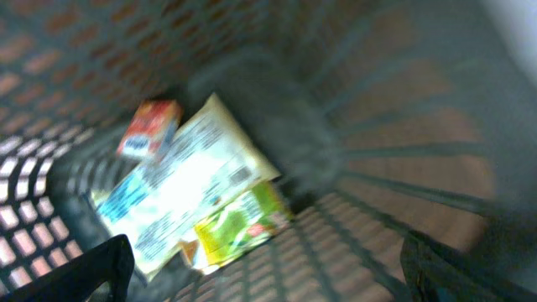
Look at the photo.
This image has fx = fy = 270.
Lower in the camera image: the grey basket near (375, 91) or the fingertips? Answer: In the camera image, the fingertips appear lower than the grey basket near (375, 91).
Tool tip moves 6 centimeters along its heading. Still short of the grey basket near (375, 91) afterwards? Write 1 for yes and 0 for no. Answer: 1
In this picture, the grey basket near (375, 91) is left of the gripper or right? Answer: For the grey basket near (375, 91), it's right.
